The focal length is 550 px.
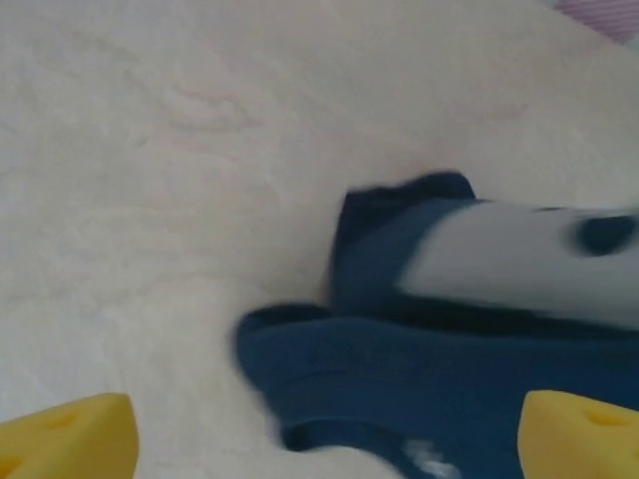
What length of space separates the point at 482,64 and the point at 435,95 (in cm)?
6.1

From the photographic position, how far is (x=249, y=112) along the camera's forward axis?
0.398 m

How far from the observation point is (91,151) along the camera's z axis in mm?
359

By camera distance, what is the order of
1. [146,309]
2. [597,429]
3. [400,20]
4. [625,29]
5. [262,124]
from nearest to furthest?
[597,429] < [146,309] < [262,124] < [400,20] < [625,29]

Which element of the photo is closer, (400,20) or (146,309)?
(146,309)

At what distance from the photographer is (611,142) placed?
0.493 meters

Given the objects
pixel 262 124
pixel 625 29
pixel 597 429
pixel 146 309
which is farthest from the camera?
pixel 625 29

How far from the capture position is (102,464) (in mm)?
83

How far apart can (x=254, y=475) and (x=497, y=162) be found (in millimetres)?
302

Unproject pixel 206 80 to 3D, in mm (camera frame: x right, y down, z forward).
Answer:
(-82, -116, 393)

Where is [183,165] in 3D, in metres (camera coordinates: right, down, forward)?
(-0.094, -0.051, 0.375)

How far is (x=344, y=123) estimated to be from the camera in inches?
16.44

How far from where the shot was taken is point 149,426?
0.334m

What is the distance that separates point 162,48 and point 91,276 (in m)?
0.170

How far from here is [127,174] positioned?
36.3 centimetres

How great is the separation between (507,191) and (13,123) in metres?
0.368

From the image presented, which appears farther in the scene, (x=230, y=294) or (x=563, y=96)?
(x=563, y=96)

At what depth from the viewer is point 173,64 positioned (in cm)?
38.9

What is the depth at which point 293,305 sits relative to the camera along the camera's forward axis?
1.210ft

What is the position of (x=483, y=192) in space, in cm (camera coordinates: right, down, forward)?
(13.3, -3.8, 44.0)

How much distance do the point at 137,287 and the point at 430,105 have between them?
26.8 centimetres

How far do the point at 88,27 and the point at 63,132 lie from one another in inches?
3.22

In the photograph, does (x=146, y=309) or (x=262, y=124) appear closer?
(x=146, y=309)
